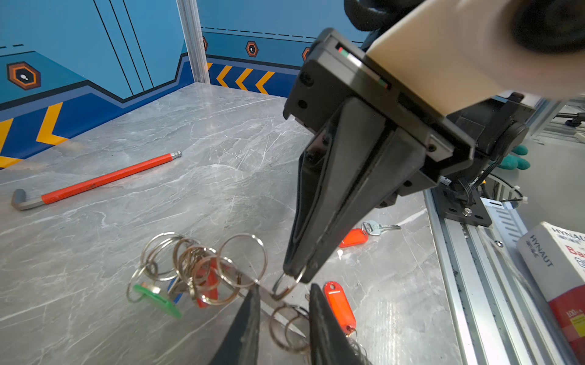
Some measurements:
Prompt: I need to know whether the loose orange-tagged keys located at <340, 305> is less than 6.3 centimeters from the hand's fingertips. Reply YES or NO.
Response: NO.

